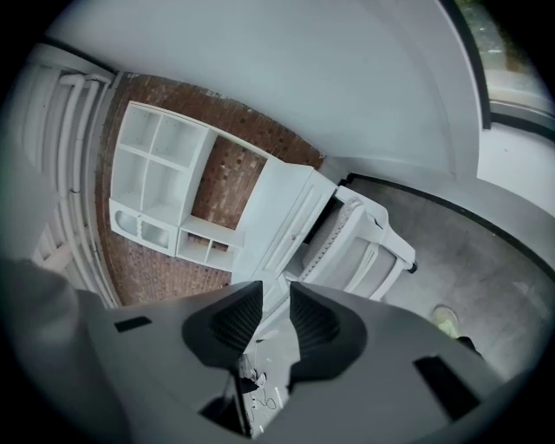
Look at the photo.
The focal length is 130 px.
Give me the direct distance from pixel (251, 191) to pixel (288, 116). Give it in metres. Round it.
0.65 metres

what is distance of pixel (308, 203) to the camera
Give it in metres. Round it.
0.56 metres

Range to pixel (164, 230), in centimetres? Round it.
78 centimetres

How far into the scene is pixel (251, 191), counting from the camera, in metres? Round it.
1.12 metres

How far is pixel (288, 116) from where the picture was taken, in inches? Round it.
30 inches

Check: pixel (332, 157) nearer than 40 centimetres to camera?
No

